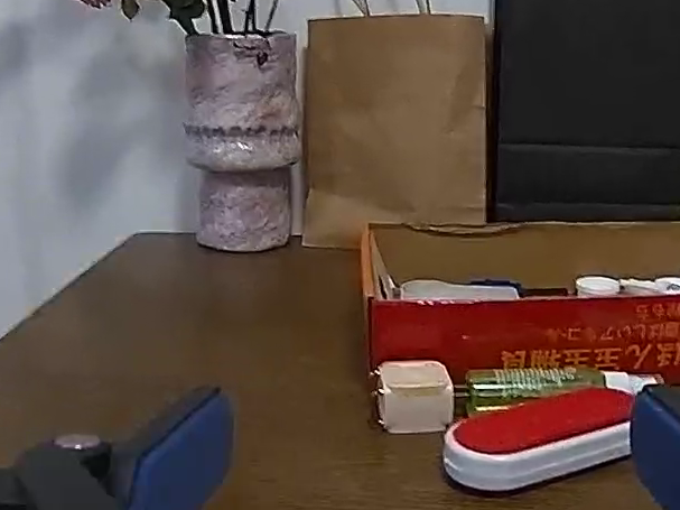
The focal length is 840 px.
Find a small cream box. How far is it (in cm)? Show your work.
Pixel: (413, 397)
Edges: (375, 396), (454, 396)
Apparent size = 454 - 375 = 79 px
Physical size ≈ 4.8 cm
Distance = focal length · physical size / apparent size = 840 · 4.8 / 79 = 51.0 cm
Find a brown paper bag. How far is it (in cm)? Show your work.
Pixel: (396, 129)
Edges: (306, 94), (484, 95)
Apparent size = √((484 - 306)² + (95 - 94)²) = 178 px
Physical size ≈ 20.6 cm
Distance = focal length · physical size / apparent size = 840 · 20.6 / 178 = 97.2 cm
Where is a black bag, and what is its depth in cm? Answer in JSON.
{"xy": [607, 90], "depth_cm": 88.7}
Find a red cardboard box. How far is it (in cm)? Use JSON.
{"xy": [589, 330], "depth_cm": 55.7}
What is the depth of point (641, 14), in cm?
87.3
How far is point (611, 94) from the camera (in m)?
0.89
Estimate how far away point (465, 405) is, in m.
0.53
